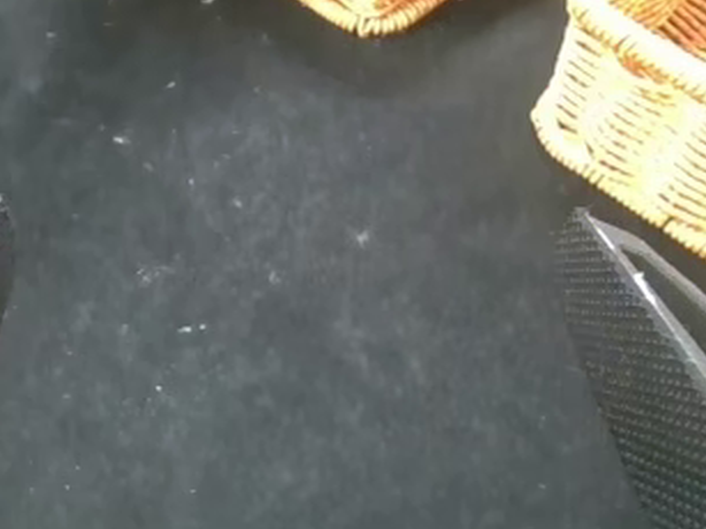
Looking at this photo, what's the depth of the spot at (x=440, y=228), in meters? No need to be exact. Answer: 0.29 m.
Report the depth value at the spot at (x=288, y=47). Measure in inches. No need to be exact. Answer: Its depth is about 13 in.
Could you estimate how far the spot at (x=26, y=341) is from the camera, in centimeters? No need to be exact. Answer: Estimated at 27 cm.
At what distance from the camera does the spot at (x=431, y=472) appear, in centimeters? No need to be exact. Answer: It's 24 cm away.
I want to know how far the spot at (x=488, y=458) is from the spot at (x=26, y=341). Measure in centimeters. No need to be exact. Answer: Best guess: 17 cm.
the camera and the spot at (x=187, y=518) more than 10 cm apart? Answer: yes
